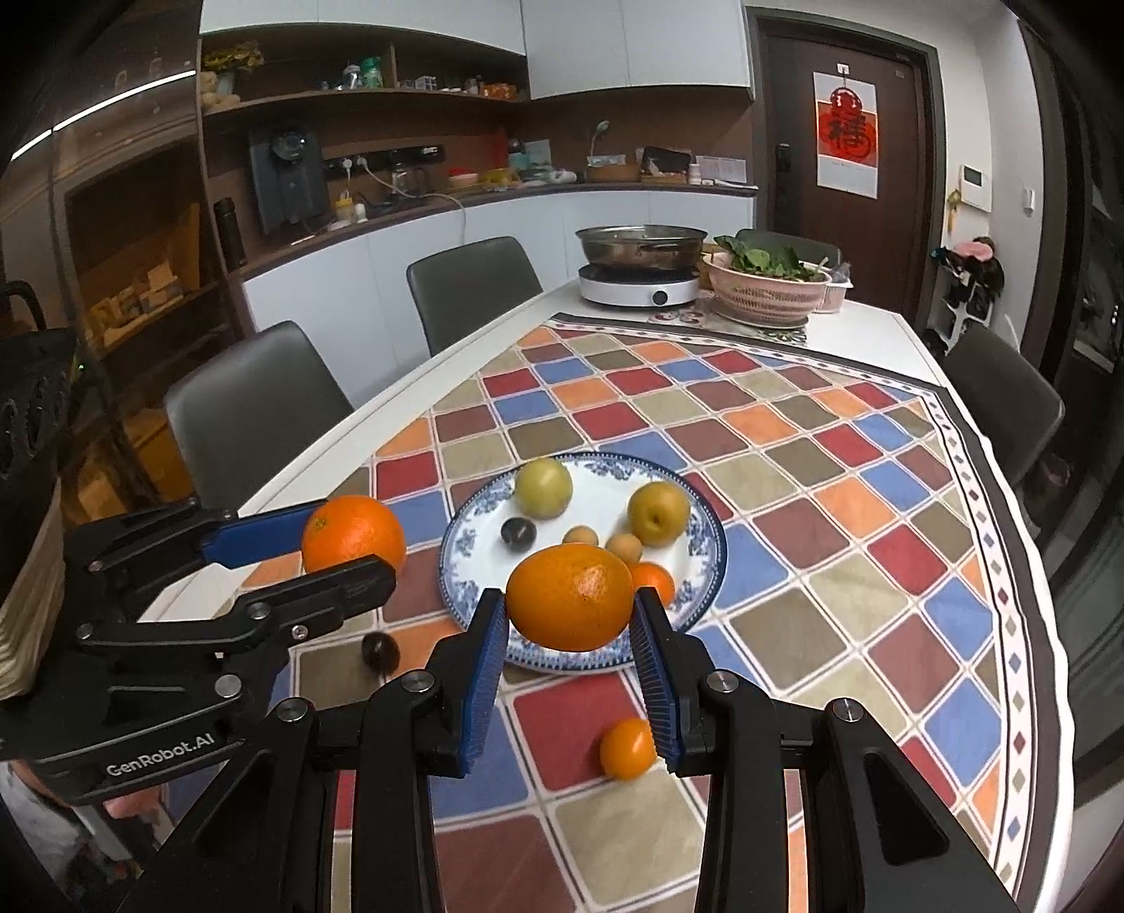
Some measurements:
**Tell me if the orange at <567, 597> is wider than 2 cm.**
Yes.

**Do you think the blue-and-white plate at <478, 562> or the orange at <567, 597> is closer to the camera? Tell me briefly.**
Looks like the orange.

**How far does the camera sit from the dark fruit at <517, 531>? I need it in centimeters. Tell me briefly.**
32.6 cm from the camera.

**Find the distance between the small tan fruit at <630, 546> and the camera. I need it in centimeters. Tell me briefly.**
Maybe 30.4 cm.

